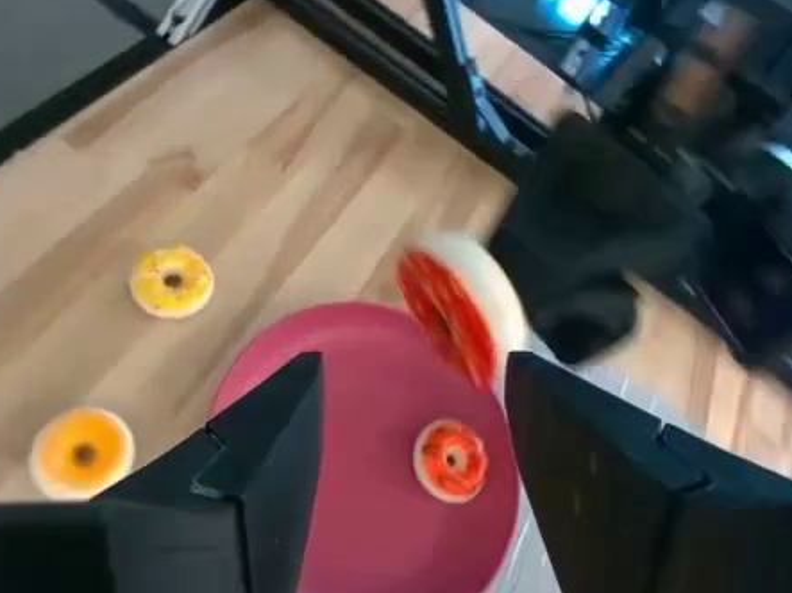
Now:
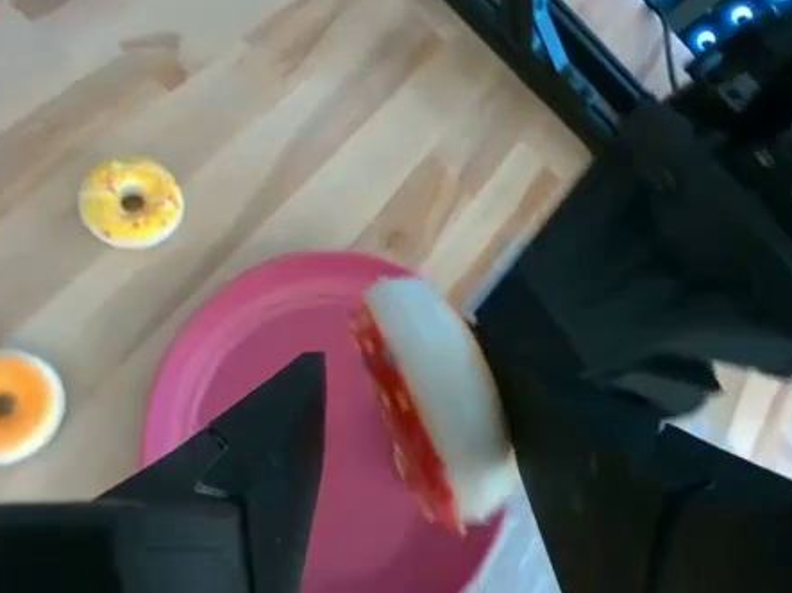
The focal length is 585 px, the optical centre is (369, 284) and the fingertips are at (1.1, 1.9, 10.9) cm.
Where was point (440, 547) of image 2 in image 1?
[465, 550]
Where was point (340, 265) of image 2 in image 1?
[349, 314]
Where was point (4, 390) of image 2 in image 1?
[85, 441]
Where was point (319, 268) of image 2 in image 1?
[332, 318]
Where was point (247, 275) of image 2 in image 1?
[274, 328]
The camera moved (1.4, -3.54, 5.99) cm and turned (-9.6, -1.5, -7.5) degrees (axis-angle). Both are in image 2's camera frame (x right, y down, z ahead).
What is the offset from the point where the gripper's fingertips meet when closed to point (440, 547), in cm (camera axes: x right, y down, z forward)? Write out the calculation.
Same point in image 1: (465, 550)
Lens distortion: small
Without the rotation = (465, 550) rotated by (9.6, 1.5, 7.5) degrees = (447, 450)
Disparity in y = 450 - 547 = -97 px
Pixels from centre = 450 - 284 = 166 px
Depth = (focal length * move down - pixels from centre * move ahead) / disparity = (585 * (-3.54) - 166 * 5.99) / (-97) = (-2070.9 - 994.34) / (-97) = -3065.24 / (-97) = 31.6 cm
Right of the camera ~ 3.9 cm
Down from the camera ~ 14.3 cm
Offset = (right, down, depth) - fingertips = (3.9, 14.3, 31.6) - (1.1, 1.9, 10.9) = (2.8, 12.4, 20.7) cm
Between the fingers? no
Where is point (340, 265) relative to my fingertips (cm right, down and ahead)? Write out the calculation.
Same point in image 1: (349, 314)
Lens distortion: small
Without the rotation = (349, 314) rotated by (9.6, 1.5, 7.5) degrees = (367, 214)
Disparity in y = 214 - 265 = -51 px
Pixels from centre = 214 - 284 = -70 px
Depth = (focal length * move down - pixels from centre * move ahead) / disparity = (585 * (-3.54) - (-70) * 5.99) / (-51) = (-2070.9 - (-419.3)) / (-51) = -1651.6 / (-51) = 32.4 cm
Right of the camera = (x - centre x) * depth / focal length = (340 - 369) * 32.4 / 585 = -1.6 cm
Down from the camera = (y - centre y) * depth / focal length = (265 - 284) * 32.4 / 585 = -1.1 cm
Offset = (right, down, depth) - fingertips = (-1.6, -1.1, 32.4) - (1.1, 1.9, 10.9) = (-2.7, -3.0, 21.5) cm
Between the fingers? no
